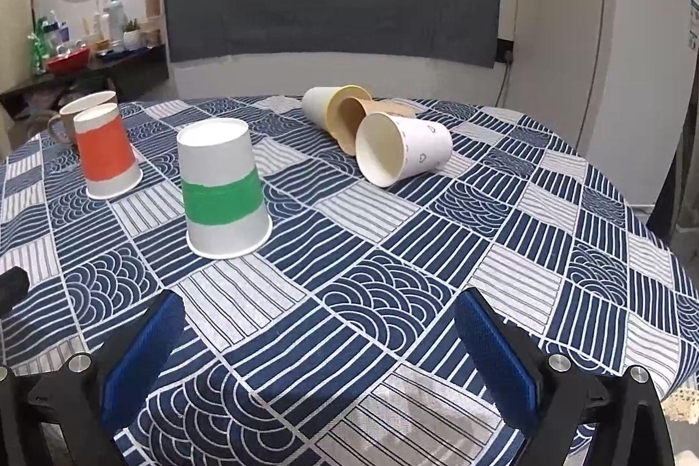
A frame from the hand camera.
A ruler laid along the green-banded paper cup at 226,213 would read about 107 millimeters.
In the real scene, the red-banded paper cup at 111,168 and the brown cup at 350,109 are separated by 285 millimeters, point to point.
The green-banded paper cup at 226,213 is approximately 59 millimeters in width.
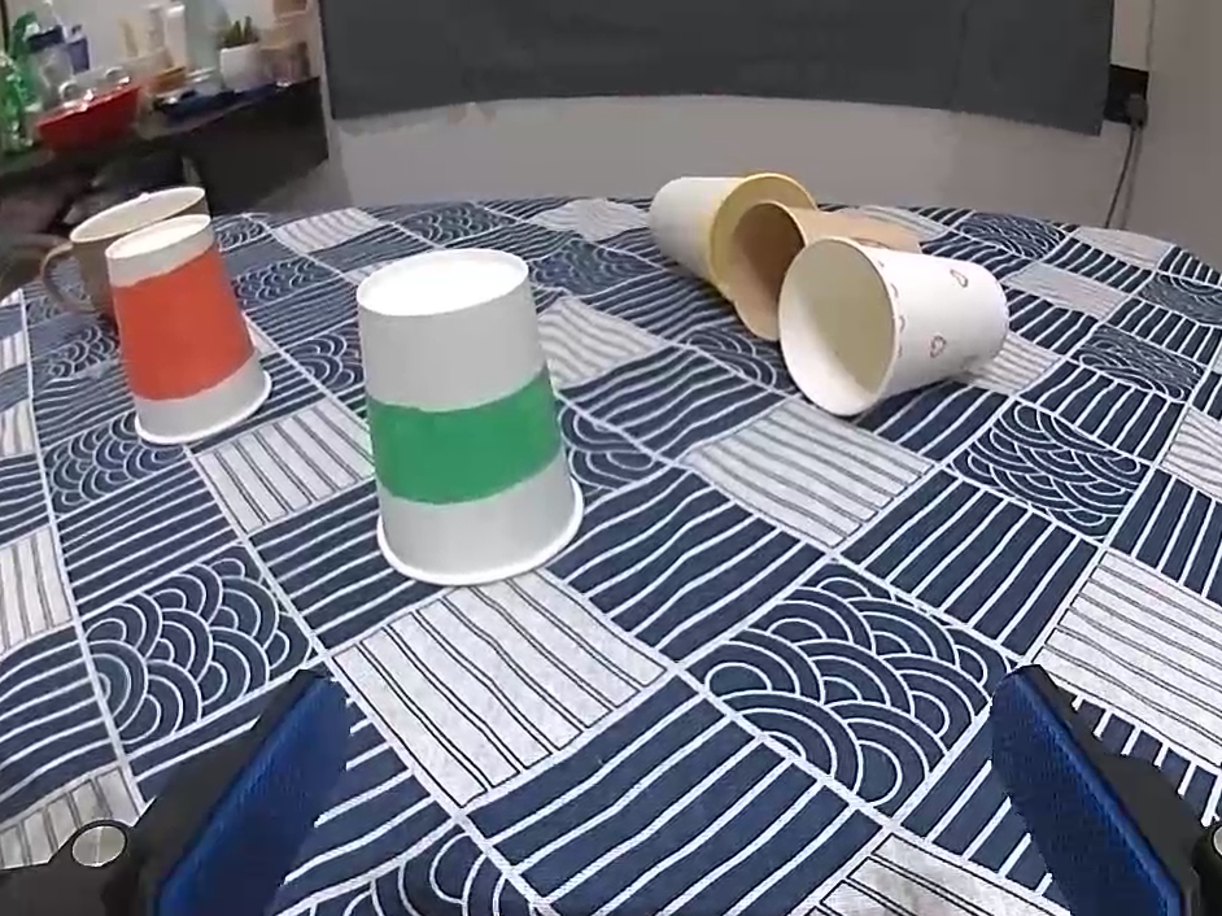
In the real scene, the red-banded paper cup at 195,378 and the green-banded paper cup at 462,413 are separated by 176 millimeters, point to point.
